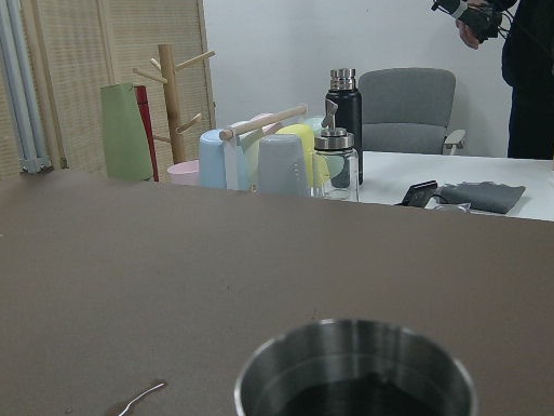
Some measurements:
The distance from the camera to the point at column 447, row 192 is 84cm.
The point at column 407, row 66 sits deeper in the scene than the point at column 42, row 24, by 101cm.
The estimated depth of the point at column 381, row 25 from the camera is 233cm.
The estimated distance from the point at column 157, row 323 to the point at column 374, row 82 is 210cm.
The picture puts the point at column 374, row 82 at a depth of 228cm.
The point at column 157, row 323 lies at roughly 35cm from the camera.
